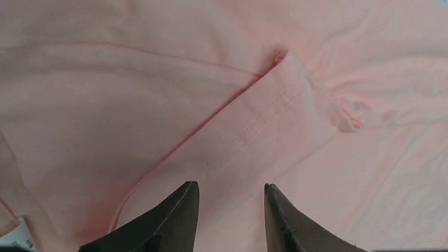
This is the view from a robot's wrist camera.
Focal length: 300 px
Horizontal direction for moving the pink cloth at pixel <155, 69> to the white care label at pixel <20, 238>? (left/right)
Answer:
left
Using the white care label at pixel <20, 238> as the origin, is the pink cloth at pixel <155, 69> up or down along the image's vertical axis?
Answer:
up
